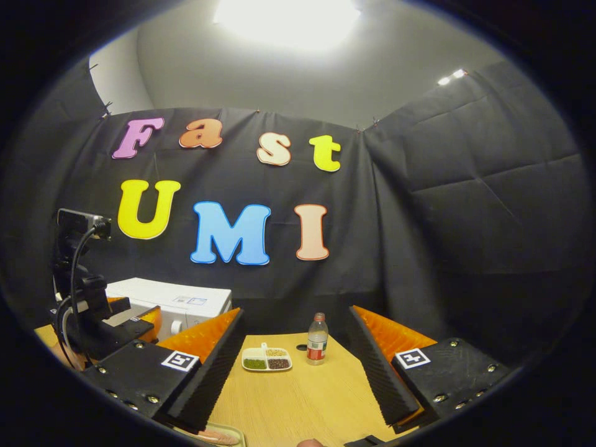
Who's closer to the camera, pixel column 342, row 277 or pixel column 374, row 139?
pixel column 342, row 277
Who's closer to the camera, pixel column 221, row 92 or pixel column 359, row 223?
pixel column 359, row 223
What distance is pixel column 424, row 107 from the camera at?
66.7 cm
How far is pixel column 316, row 307 from where the picture was taken?
82.0 cm
Say the depth of pixel column 213, row 146.
87.5 cm
What is the distance between pixel column 316, row 307 and pixel column 374, row 139, measured point to point?
109.6 cm
